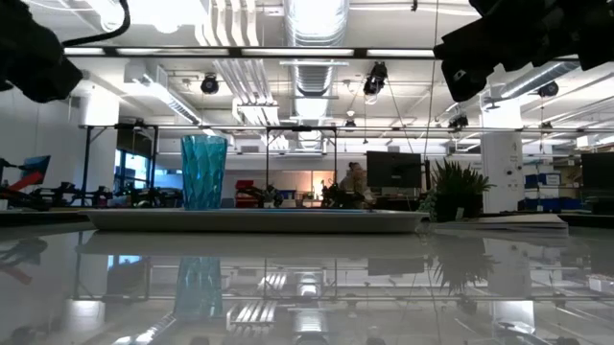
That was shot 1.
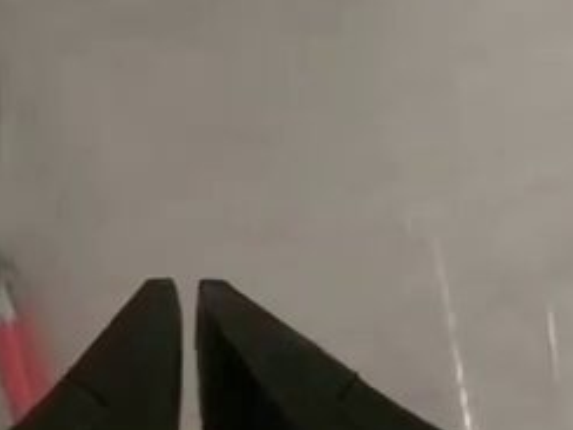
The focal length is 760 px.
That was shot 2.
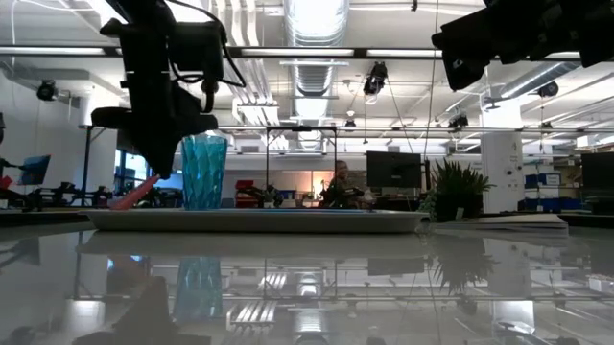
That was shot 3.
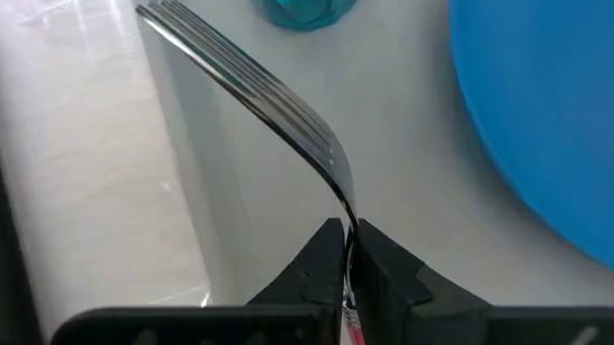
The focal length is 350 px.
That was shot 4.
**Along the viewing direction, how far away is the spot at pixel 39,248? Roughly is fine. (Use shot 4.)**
~19 centimetres.

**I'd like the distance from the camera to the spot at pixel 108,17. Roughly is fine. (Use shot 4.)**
~19 centimetres.

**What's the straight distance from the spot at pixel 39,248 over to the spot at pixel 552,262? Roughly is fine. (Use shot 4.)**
~26 centimetres.

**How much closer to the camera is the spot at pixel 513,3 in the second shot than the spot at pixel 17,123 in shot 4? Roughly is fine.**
5 centimetres.

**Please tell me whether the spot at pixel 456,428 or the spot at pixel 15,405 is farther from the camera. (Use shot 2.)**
The spot at pixel 456,428.

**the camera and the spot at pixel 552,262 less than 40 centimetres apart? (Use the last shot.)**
Yes.

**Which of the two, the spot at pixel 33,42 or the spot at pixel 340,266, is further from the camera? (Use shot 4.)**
The spot at pixel 33,42.

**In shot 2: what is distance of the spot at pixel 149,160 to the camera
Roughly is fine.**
~15 centimetres.

